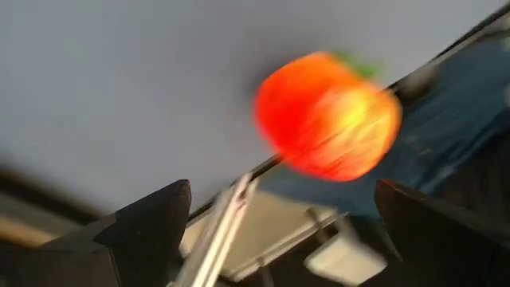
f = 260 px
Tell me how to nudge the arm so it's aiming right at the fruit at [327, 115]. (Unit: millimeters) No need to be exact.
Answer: right: 25 mm, up: 26 mm
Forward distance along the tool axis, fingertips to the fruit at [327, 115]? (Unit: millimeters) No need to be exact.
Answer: roughly 29 mm
